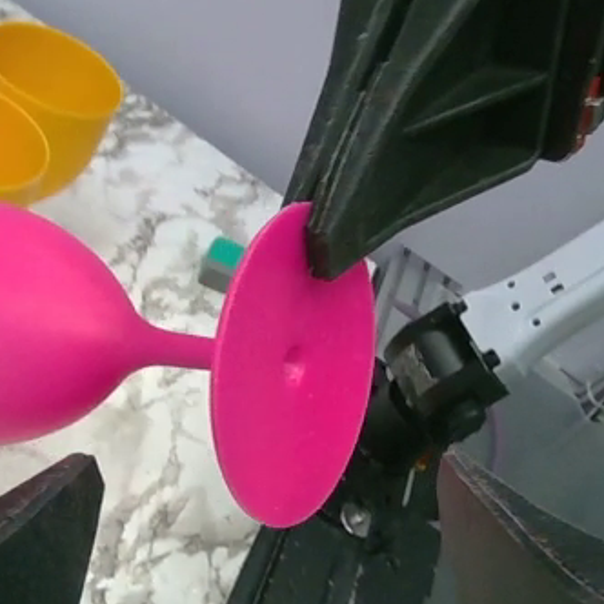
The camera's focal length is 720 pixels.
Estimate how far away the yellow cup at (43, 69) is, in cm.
42.5
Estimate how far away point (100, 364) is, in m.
0.19
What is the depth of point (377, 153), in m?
0.16
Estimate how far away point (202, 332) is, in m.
0.60
